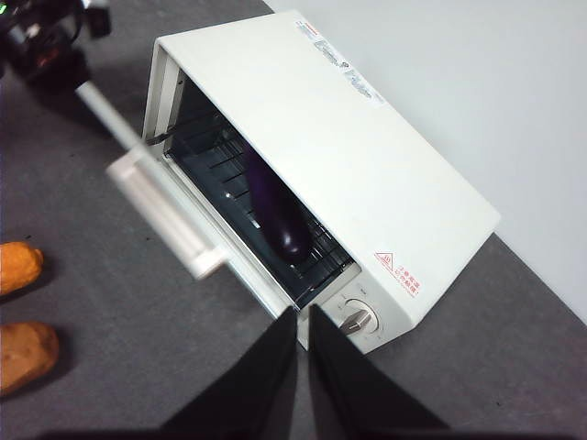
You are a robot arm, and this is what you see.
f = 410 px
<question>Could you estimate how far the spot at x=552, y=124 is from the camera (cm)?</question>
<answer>Close to 62.8 centimeters.</answer>
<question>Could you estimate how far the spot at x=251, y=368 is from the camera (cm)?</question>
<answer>Close to 8.3 centimeters.</answer>
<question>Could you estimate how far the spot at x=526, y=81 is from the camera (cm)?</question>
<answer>Close to 62.5 centimeters.</answer>
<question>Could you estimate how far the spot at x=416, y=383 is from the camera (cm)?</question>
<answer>Close to 55.0 centimeters.</answer>
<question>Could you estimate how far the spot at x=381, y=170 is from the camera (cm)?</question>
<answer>Close to 42.9 centimeters.</answer>
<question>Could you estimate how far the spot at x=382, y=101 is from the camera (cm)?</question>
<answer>Close to 49.8 centimeters.</answer>
